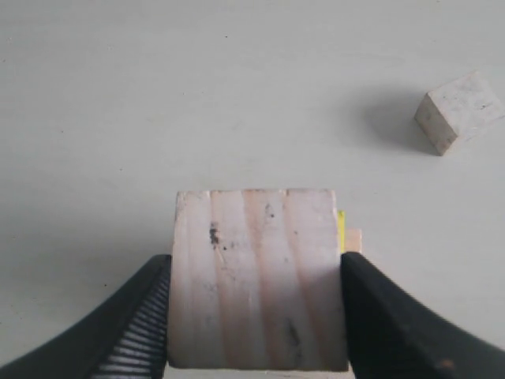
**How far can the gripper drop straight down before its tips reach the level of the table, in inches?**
7.3

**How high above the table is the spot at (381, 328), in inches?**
8.5

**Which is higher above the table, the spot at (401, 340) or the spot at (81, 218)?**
spot at (401, 340)

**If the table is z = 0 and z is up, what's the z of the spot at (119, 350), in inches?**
9.1

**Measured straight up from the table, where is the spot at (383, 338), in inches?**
8.5

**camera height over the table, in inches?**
12.1

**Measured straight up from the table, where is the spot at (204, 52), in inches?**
0.0

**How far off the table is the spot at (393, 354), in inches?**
8.6

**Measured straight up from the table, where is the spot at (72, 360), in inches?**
9.4

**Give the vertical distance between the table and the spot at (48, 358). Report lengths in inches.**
9.4

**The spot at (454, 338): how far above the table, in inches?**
8.9

